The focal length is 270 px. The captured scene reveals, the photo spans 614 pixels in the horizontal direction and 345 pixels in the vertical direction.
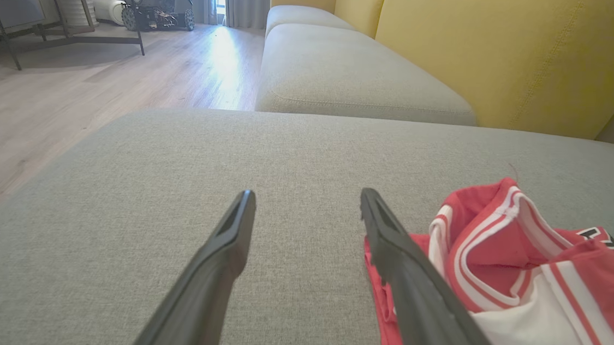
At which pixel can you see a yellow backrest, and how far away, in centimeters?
(502, 38), 65.6 centimeters

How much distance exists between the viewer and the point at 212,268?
2.76 inches

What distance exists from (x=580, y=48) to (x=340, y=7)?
2.141 metres

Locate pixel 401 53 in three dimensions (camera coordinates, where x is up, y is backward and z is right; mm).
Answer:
(533, -1189, 422)

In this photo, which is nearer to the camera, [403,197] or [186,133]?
[403,197]

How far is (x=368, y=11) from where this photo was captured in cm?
162.1

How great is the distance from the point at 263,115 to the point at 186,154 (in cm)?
15.4

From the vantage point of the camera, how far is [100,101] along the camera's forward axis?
4.036 ft

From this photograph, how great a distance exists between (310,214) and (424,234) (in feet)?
0.318

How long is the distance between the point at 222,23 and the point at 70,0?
1535mm

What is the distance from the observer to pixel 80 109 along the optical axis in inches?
45.15

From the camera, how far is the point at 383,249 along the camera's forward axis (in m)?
0.081

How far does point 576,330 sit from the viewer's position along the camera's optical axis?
13.0 centimetres

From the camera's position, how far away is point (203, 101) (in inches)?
53.38

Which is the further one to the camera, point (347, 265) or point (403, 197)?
point (403, 197)

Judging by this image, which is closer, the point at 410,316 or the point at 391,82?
the point at 410,316

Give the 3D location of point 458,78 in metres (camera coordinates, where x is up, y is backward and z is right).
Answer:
(0.289, -0.807, 0.463)

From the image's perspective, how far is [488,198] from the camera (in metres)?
0.173
